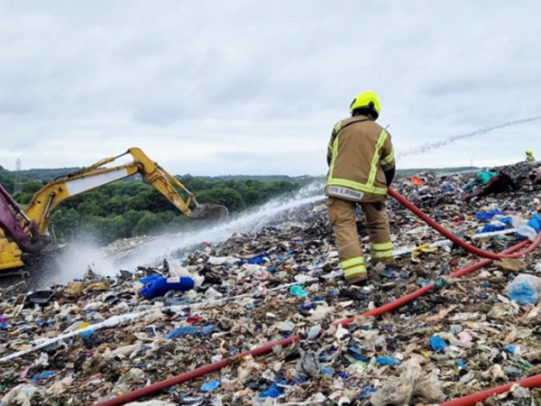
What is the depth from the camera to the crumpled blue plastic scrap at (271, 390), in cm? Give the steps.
Edge pixels: (259, 397), (276, 382)
Real span across the view ≈ 12.4 cm
Span in the image = √((276 - 259)² + (397 - 382)²) = 23 px
Focal length ≈ 490 px
Depth = focal length × real span / span in the image = 490 × 12.4 / 23 = 264.2 cm
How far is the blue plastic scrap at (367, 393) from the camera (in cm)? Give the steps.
Edge pixels: (360, 398), (371, 387)
Real span across the view ≈ 8.1 cm
Span in the image = √((371 - 360)² + (398 - 387)²) = 16 px
Depth = focal length × real span / span in the image = 490 × 8.1 / 16 = 248.1 cm
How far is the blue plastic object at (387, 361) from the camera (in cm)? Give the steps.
Edge pixels: (375, 359), (399, 361)
Real span across the view ≈ 14.1 cm
Span in the image = √((399 - 375)² + (361 - 359)²) = 24 px
Depth = focal length × real span / span in the image = 490 × 14.1 / 24 = 287.9 cm
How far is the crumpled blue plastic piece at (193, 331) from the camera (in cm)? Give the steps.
Edge pixels: (168, 333), (213, 329)
Real span across the view ≈ 37.2 cm
Span in the image = √((213 - 168)² + (333 - 329)²) = 45 px
Depth = focal length × real span / span in the image = 490 × 37.2 / 45 = 405.1 cm
